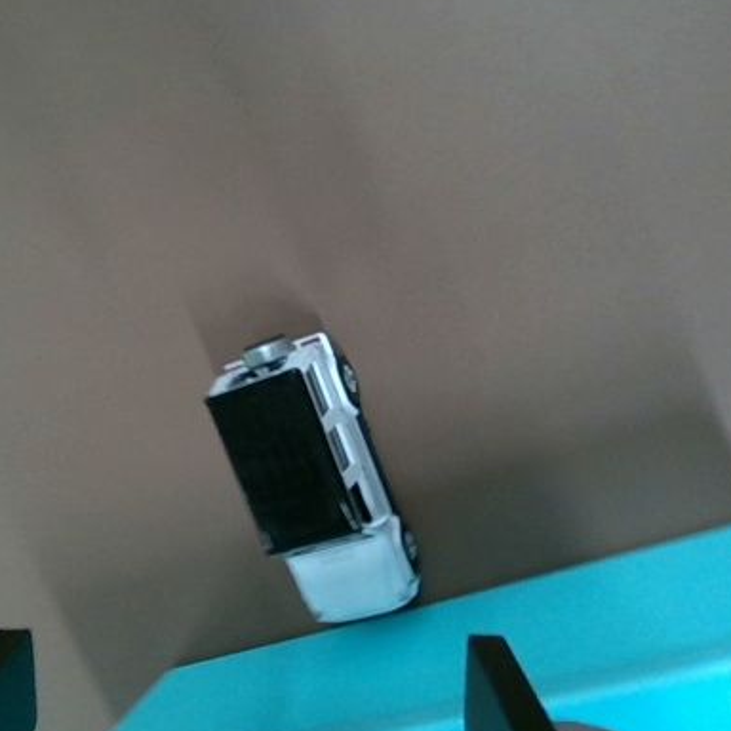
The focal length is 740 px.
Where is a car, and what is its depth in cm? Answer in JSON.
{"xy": [286, 412], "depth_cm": 26.1}
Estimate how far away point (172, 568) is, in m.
0.34
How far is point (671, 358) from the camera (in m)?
0.27
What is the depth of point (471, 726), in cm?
14.3
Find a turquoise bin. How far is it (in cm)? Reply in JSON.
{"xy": [712, 646], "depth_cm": 19.9}
